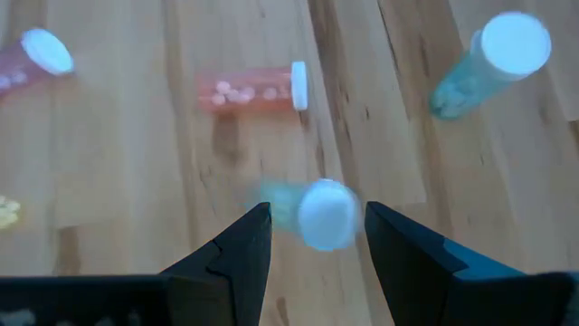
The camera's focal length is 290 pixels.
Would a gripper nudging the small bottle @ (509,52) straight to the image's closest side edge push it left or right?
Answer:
right
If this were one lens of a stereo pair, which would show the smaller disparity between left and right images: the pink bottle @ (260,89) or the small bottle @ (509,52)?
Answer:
the pink bottle
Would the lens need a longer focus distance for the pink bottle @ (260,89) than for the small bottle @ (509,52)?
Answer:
yes
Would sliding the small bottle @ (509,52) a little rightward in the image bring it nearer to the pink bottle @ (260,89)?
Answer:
no
